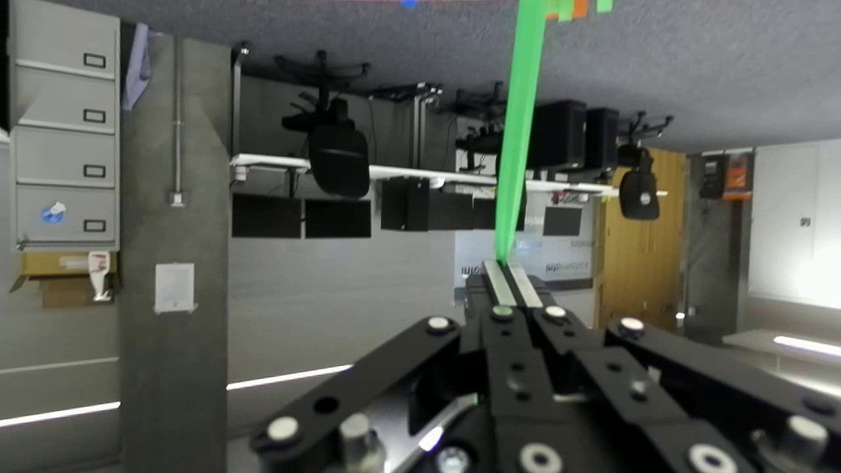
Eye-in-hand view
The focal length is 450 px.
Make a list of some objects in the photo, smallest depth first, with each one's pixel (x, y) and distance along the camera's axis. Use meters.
- grey filing cabinet: [64, 66]; 2.335 m
- cardboard box: [64, 281]; 2.561 m
- black office chair: [338, 156]; 2.916 m
- black computer monitor: [253, 216]; 3.154 m
- black computer monitor: [324, 219]; 3.442 m
- black computer tower: [557, 141]; 3.862 m
- black computer tower: [602, 124]; 3.980 m
- black office chair: [638, 200]; 4.280 m
- black computer monitor: [559, 221]; 4.969 m
- white cabinet: [795, 251]; 5.410 m
- wooden cabinet: [639, 277]; 5.729 m

